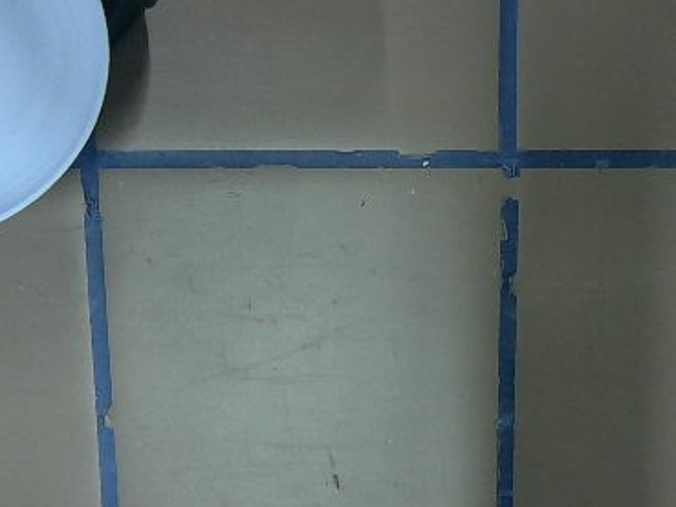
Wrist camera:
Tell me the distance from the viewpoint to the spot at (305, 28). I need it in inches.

Maybe 19.0 in.

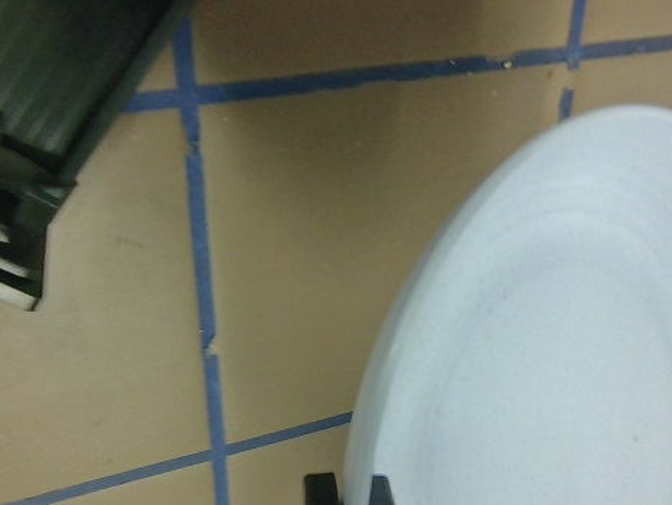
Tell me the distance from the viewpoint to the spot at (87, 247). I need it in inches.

Maybe 13.9 in.

